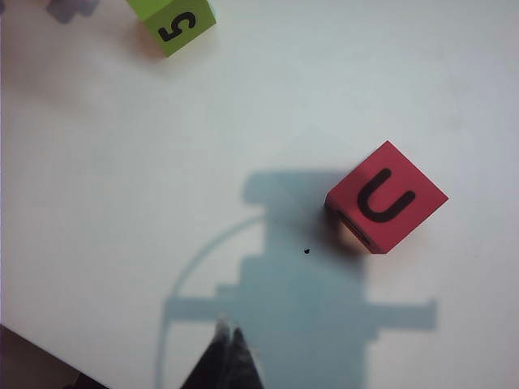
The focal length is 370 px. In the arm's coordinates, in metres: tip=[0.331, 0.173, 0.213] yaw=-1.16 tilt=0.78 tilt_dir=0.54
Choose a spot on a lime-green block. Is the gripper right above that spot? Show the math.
Lime-green block: at (172, 19)
Going straight down, the gripper lands at: (284, 297)
Offset right in the picture ≈ -0.086 m
Offset up in the picture ≈ 0.204 m
Picture right, in the arm's axes = (cos(yaw), sin(yaw)) = (cos(-1.16), sin(-1.16)) = (0.399, -0.917)
Picture up, in the arm's axes = (-sin(yaw), cos(yaw)) = (0.917, 0.399)
Move = offset right * picture right + offset up * picture up = -0.086 * (0.399, -0.917) + 0.204 * (0.917, 0.399) = (0.153, 0.160) m
Target = tip + move = (0.331, 0.173) + (0.153, 0.160) = (0.484, 0.333) m
Length of the move = sqrt(0.153^2 + 0.160^2) = 0.221 m
Lined up (within 0.02 m)? 0.221 >= 0.02, so no
